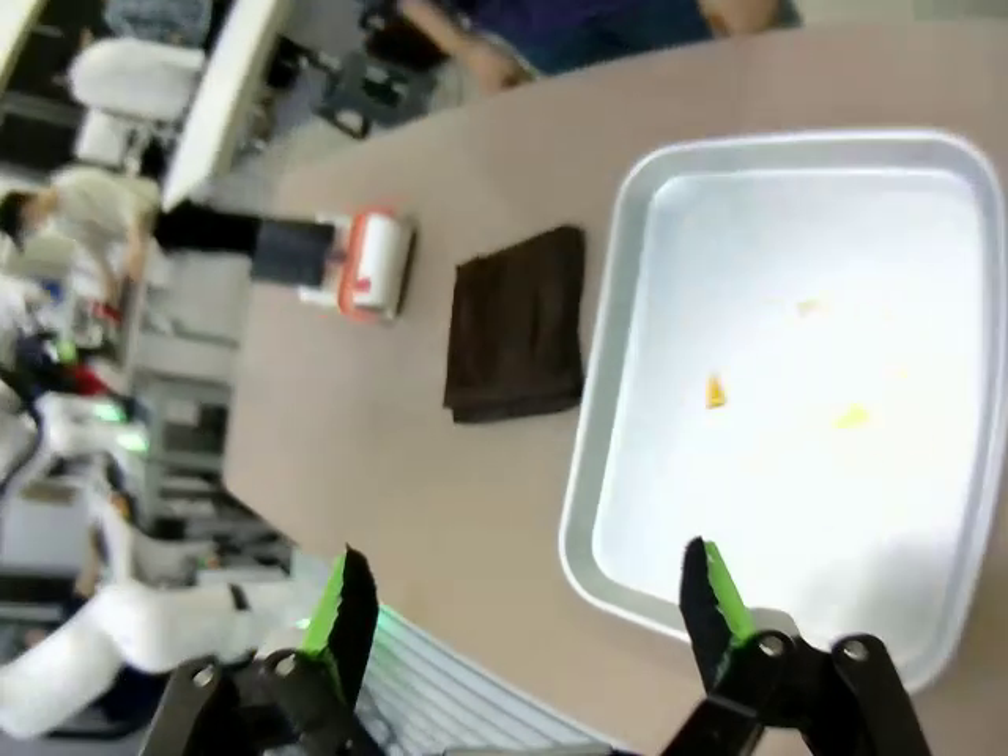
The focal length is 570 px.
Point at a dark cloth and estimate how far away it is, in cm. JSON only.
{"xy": [515, 307], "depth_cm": 52.3}
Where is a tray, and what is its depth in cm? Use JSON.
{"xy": [796, 408], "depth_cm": 34.8}
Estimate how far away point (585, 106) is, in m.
0.509
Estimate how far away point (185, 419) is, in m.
2.131
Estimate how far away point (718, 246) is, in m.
0.400
